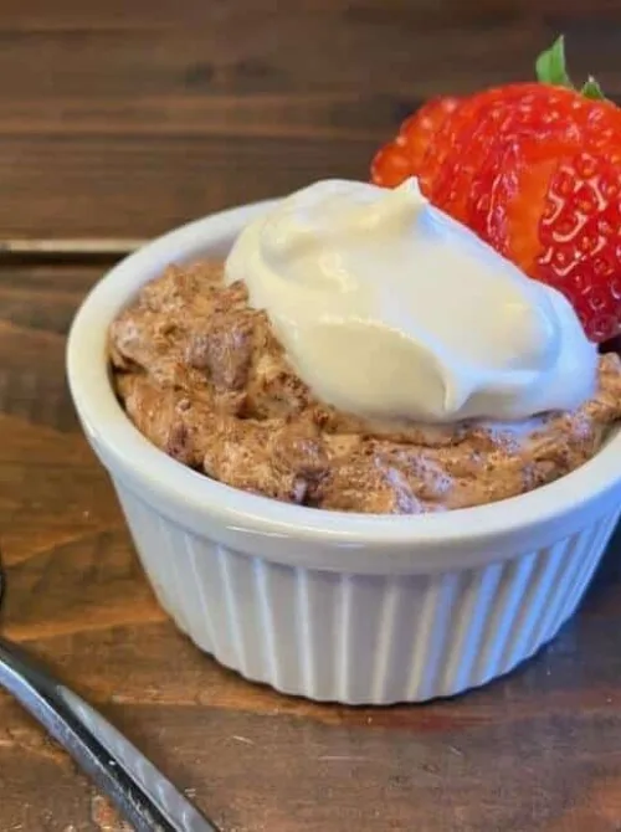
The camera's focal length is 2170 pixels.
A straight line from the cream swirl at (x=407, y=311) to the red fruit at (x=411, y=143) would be 54 millimeters long.
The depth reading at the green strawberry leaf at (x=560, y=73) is 349 millimeters.
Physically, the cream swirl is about 55 millimeters in length.
